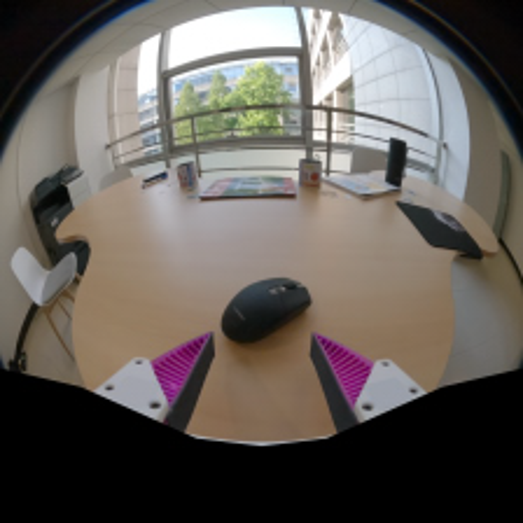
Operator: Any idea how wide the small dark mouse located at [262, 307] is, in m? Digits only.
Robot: 0.057
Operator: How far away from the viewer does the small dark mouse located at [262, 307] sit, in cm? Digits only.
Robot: 20.7
